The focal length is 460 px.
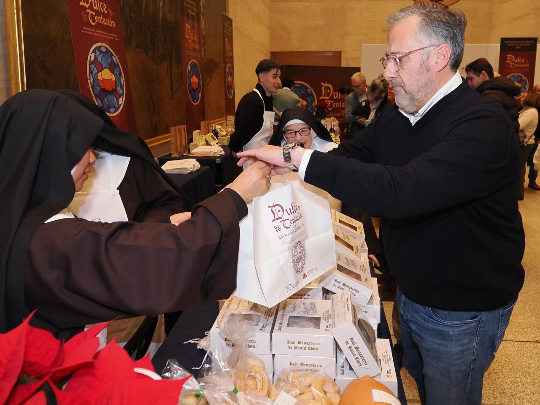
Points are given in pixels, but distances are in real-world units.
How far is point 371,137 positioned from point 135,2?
13.1ft

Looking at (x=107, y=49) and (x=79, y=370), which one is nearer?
(x=79, y=370)

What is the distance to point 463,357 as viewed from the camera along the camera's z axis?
5.64 ft

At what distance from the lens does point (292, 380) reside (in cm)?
136

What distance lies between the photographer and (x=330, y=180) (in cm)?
140

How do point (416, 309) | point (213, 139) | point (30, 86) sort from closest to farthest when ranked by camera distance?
point (416, 309) < point (30, 86) < point (213, 139)

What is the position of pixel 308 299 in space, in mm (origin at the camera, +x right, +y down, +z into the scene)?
(140, 353, 1701)

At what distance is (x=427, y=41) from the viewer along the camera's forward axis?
1541 mm

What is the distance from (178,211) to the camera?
2.34 meters

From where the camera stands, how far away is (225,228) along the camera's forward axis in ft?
4.00

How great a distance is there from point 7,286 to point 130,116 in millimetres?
4120

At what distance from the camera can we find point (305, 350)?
4.72ft

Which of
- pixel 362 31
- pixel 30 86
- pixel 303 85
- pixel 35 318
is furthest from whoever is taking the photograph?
pixel 362 31

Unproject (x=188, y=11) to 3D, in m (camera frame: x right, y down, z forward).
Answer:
(-1.26, -2.95, 7.13)

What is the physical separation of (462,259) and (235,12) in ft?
34.3

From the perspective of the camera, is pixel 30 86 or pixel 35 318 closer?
pixel 35 318

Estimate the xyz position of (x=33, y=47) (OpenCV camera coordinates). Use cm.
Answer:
(-163, -107, 313)

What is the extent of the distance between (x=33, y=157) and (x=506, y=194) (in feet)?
4.78

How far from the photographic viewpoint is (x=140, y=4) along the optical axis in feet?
16.9

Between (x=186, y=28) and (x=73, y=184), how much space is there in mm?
6450

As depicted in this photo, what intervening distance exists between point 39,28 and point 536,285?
483 centimetres

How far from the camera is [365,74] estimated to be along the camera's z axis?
1161cm

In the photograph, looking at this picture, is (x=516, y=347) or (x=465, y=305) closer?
(x=465, y=305)
